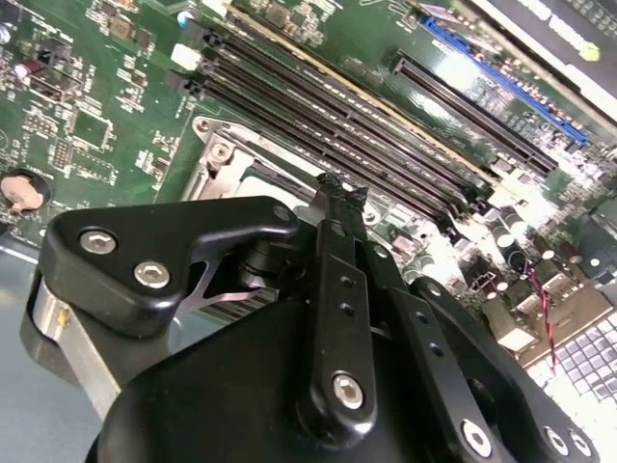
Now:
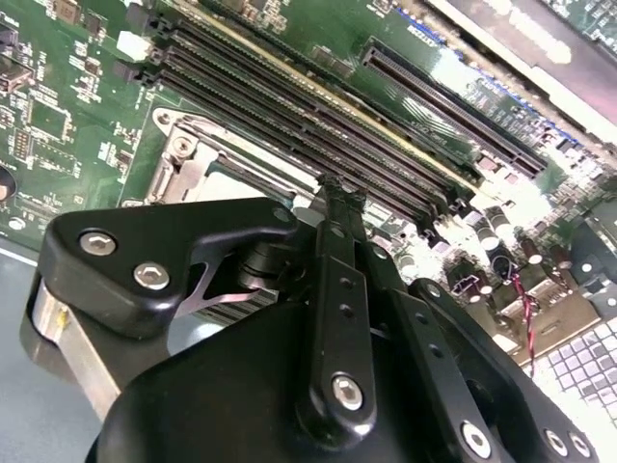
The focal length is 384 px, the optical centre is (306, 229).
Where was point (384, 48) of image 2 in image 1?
[411, 60]
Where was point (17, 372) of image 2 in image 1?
[31, 389]
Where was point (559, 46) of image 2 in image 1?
[589, 46]
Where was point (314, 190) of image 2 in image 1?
hidden
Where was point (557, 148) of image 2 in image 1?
[565, 149]
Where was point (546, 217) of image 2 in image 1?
[555, 215]
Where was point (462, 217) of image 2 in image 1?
[481, 215]
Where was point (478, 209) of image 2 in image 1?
[497, 207]
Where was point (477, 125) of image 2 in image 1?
[495, 128]
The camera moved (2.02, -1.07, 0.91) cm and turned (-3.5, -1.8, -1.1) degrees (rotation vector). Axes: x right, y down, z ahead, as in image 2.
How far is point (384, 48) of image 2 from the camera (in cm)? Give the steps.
Same point in image 1: (411, 60)
Lens distortion: small
Corrected for the turn = (411, 60) rotated by (3.5, 1.8, 1.1) degrees = (431, 32)
Parallax in x = 431 - 384 = 47 px
Pixels from centre = 431 - 306 = 125 px
Depth = (focal length * move right - pixels from centre * move ahead) / parallax = (384 * 2.02 - 125 * 0.91) / 47 = (775.68 - 113.75) / 47 = 661.93 / 47 = 14.1 cm
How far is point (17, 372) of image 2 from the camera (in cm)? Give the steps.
Same point in image 1: (31, 389)
Lens distortion: small
Corrected for the turn = (31, 389) rotated by (3.5, 1.8, 1.1) degrees = (52, 354)
Parallax in x = 52 - 17 = 35 px
Pixels from centre = 52 - 306 = -254 px
Depth = (focal length * move right - pixels from centre * move ahead) / parallax = (384 * 2.02 - (-254) * 0.91) / 35 = (775.68 - (-231.14)) / 35 = 1006.82 / 35 = 28.8 cm
